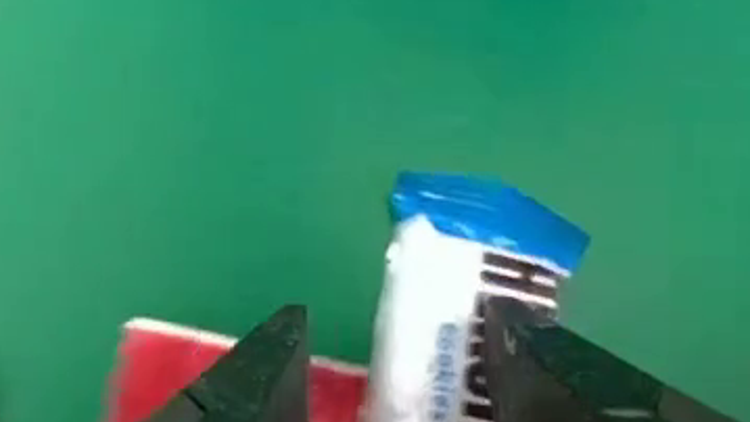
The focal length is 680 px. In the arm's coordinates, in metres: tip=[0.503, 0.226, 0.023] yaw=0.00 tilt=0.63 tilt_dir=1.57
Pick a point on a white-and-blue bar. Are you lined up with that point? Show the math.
White-and-blue bar: pixel (450, 374)
Spot straight below the gripper: (392, 346)
Offset right in the picture ≈ 0.009 m
Offset up in the picture ≈ -0.005 m
Picture right, in the arm's axes = (cos(yaw), sin(yaw)) = (cos(0.00), sin(0.00)) = (1.000, 0.000)
Picture up, in the arm's axes = (-sin(yaw), cos(yaw)) = (0.000, 1.000)
Move = offset right · picture right + offset up · picture up = 0.009 · (1.000, 0.000) + (-0.005) · (0.000, 1.000) = (0.009, -0.005) m
Goal = tip + move = (0.503, 0.226) + (0.009, -0.005) = (0.512, 0.221) m
Length of the move = √(0.009² + (-0.005)²) = 0.010 m
Lined up (within 0.02 m)? 0.010 < 0.02, so yes
